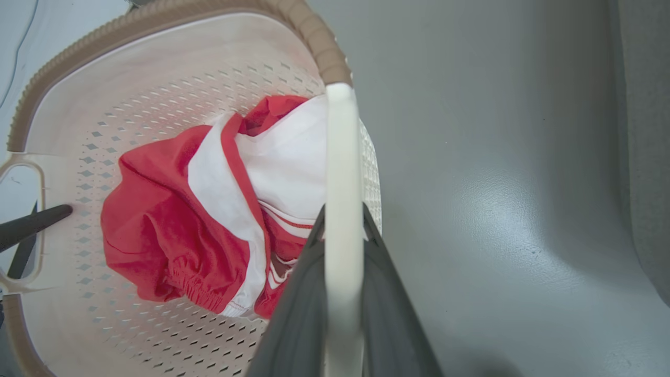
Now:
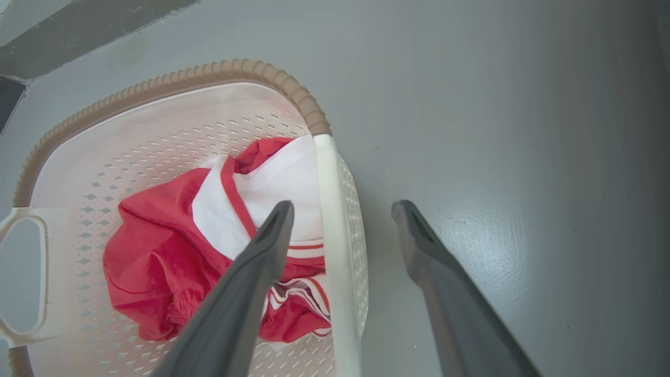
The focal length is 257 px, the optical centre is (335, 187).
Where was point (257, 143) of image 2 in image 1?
[267, 101]
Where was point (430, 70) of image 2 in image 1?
[485, 28]
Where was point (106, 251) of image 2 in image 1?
[104, 205]
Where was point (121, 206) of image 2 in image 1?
[122, 160]
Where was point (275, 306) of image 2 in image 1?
[273, 285]
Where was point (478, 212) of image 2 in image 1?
[521, 209]
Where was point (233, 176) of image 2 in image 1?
[236, 137]
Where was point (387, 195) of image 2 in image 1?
[412, 177]
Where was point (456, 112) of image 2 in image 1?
[512, 84]
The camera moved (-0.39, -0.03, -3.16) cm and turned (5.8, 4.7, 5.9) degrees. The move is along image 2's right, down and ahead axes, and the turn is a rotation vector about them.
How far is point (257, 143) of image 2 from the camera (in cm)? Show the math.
In image 1: (267, 101)
Lens distortion: small
With the camera's turn undone = (267, 101) rotated by (-5.8, -4.7, -5.9) degrees = (239, 136)
Shift in x = 239 - 257 = -18 px
Pixels from centre = 239 - 335 = -96 px
Depth = (focal length * move right - pixels from centre * move ahead) / shift = (257 * (-0.39) - (-96) * (-3.16)) / (-18) = (-100.23 - 303.36) / (-18) = -403.59 / (-18) = 22.4 cm
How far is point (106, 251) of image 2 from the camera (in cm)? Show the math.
In image 1: (104, 205)
Lens distortion: too large to triangulate
Depth by eye ≈ 22.6 cm
